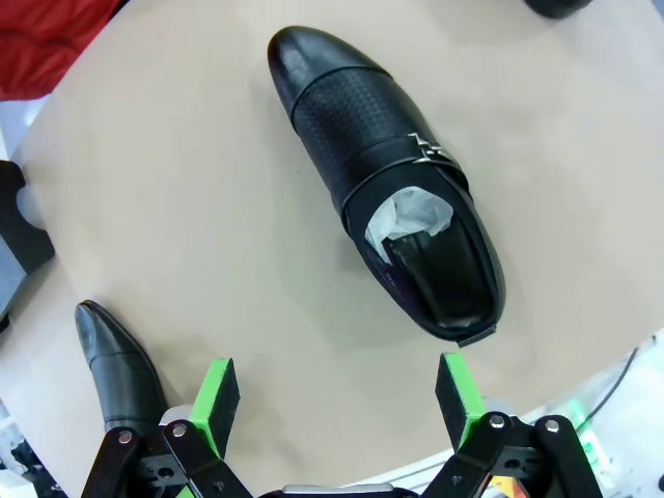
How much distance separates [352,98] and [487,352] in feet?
0.78

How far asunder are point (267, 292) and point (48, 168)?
343mm

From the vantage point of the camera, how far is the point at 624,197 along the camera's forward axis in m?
0.25

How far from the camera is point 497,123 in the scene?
268 mm

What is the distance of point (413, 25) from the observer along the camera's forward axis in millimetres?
265

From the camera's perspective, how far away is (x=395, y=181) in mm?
205

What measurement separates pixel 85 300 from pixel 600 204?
1.750 feet

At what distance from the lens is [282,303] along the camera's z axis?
1.105ft

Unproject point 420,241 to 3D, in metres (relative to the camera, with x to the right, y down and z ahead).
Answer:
(0.056, -0.010, 0.233)

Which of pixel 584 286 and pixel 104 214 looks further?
pixel 104 214

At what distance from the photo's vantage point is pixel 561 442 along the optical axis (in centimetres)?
7.8

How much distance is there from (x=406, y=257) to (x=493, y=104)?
0.15 meters

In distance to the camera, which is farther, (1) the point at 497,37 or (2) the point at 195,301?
(2) the point at 195,301

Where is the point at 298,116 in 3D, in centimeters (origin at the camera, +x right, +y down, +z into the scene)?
(-2.5, -10.2, 26.1)

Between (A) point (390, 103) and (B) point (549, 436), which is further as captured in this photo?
(A) point (390, 103)

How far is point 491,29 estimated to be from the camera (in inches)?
9.91

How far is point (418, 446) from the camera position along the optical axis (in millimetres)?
336

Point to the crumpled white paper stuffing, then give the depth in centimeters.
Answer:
[410, 218], 23.7 centimeters
